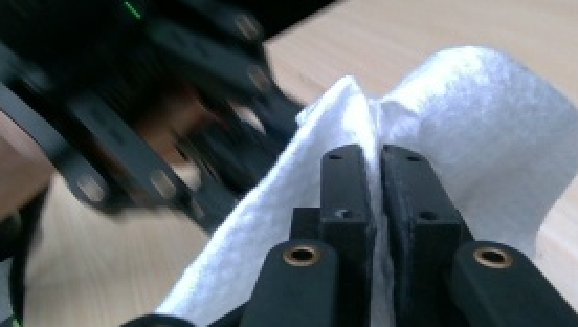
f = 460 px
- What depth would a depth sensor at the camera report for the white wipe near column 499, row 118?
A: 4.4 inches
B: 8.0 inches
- A
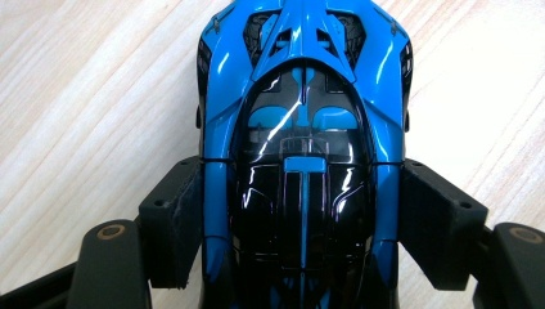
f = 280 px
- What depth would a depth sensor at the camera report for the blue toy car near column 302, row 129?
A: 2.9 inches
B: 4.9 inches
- A
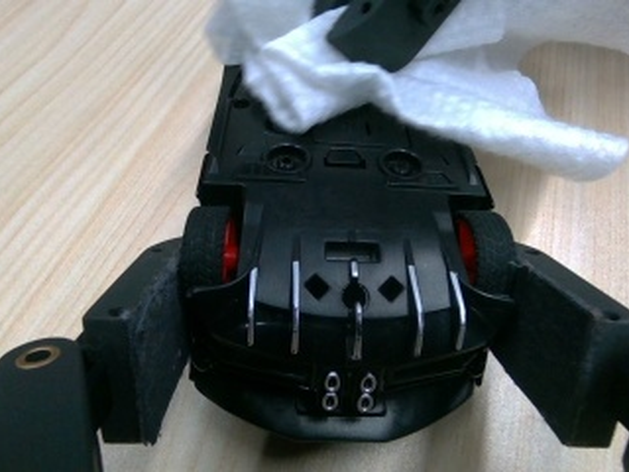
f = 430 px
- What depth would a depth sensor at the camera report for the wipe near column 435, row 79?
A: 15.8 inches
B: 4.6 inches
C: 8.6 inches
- B
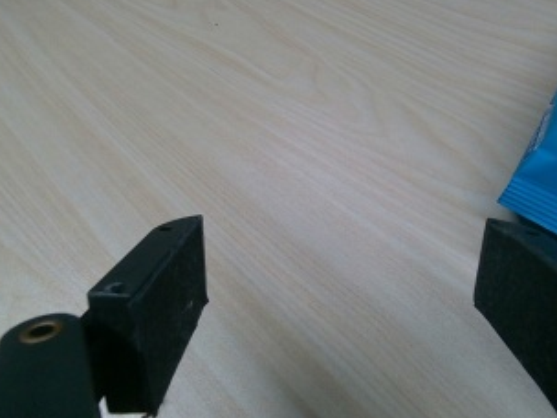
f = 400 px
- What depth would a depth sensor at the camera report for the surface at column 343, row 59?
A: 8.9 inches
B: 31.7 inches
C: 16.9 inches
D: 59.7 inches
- A
